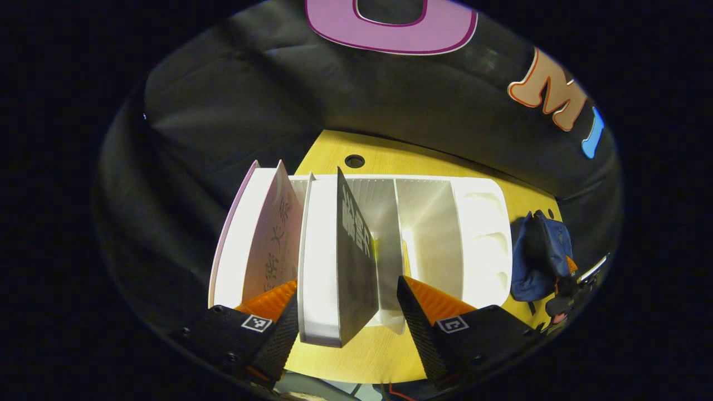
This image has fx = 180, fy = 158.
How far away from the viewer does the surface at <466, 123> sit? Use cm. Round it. 30
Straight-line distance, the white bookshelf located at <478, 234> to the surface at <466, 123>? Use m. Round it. 0.28
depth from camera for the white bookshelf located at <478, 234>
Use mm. 199
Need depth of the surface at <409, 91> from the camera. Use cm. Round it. 27
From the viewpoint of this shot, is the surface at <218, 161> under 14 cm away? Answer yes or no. no
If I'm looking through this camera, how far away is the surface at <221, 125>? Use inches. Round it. 11
